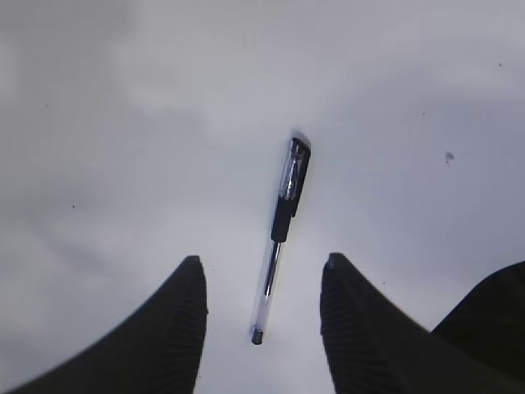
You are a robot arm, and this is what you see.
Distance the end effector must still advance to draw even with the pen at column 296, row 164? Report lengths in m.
0.123
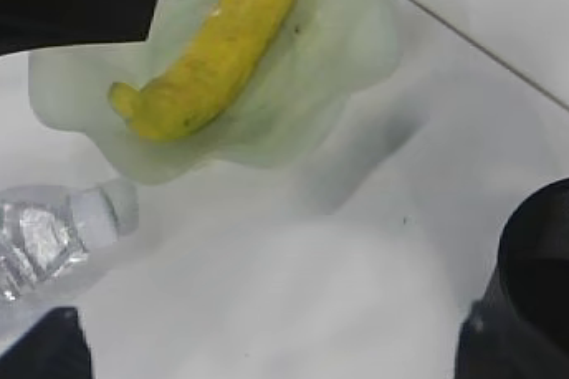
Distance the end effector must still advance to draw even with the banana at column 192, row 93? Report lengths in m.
0.327
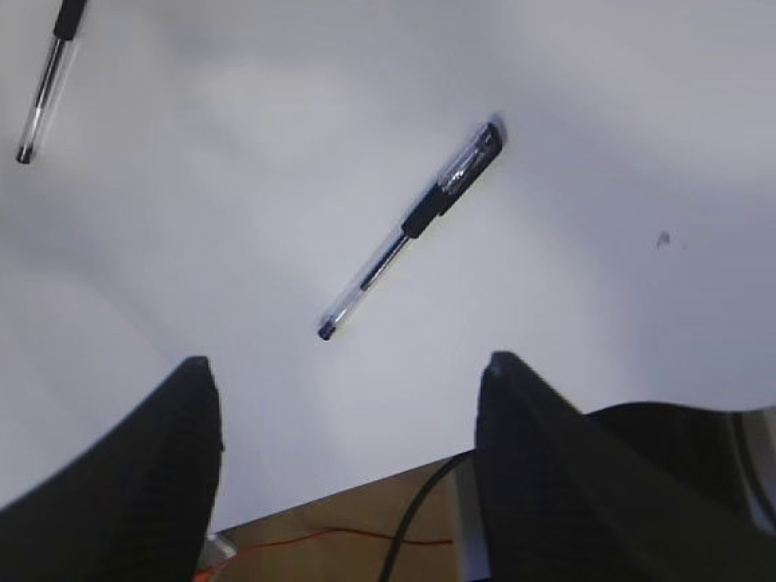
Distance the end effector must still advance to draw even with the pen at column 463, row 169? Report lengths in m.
0.189
